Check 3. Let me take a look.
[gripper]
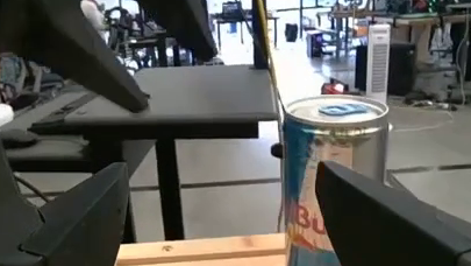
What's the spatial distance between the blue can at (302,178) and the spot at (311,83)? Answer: 4.07m.
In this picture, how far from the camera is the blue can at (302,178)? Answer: 0.21m.
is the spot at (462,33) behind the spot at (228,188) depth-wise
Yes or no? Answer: Yes.
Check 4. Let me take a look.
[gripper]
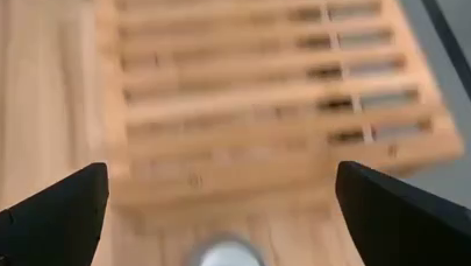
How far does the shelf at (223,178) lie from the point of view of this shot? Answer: 0.25m.
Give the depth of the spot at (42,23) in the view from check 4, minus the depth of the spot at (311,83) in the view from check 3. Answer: -3.71m.
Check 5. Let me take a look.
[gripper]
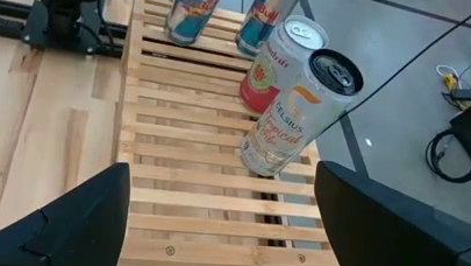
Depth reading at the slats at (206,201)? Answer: 0.40m.
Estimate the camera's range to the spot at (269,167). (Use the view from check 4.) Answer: 0.26m.
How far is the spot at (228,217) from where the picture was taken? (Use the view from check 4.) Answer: 0.41m.
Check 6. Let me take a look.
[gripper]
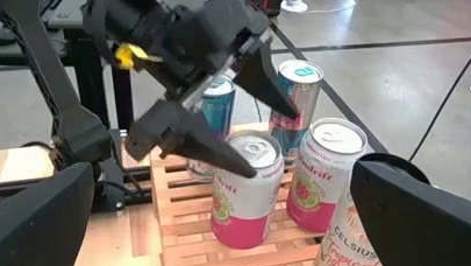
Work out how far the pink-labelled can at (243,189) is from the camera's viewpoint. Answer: 0.35m.
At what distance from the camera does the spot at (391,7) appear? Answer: 3.90m.
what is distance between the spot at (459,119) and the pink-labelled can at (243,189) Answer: 2.51m.
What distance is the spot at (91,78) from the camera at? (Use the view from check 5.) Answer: 0.63m.
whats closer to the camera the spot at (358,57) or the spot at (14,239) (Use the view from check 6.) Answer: The spot at (14,239).
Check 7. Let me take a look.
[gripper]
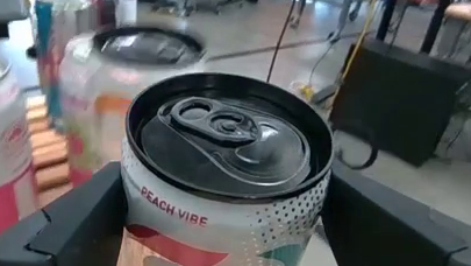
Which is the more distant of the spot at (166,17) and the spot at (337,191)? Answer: The spot at (166,17).
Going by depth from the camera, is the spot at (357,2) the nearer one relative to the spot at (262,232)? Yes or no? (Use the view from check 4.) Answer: Yes.
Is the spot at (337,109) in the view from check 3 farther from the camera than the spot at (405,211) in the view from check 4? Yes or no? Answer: Yes.
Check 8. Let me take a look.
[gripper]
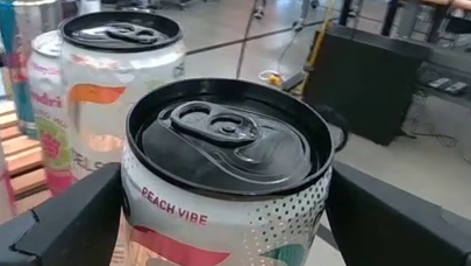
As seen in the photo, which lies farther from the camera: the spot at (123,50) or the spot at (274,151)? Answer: The spot at (123,50).
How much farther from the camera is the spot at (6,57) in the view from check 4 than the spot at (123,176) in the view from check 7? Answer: 0.34m.
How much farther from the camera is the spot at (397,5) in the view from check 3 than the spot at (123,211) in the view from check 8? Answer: 4.42m.
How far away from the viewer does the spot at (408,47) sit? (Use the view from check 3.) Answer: 4.10m.
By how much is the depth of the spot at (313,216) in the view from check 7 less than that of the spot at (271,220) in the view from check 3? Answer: 2.00m.
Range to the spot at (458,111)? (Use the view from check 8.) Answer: 2.65m.
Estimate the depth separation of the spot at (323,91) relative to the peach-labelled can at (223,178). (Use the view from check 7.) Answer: 2.76m.
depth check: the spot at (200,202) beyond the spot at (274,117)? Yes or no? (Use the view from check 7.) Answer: No.
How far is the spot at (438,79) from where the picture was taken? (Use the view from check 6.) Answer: 2.82m.
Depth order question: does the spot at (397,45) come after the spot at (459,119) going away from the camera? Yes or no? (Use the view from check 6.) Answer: Yes.
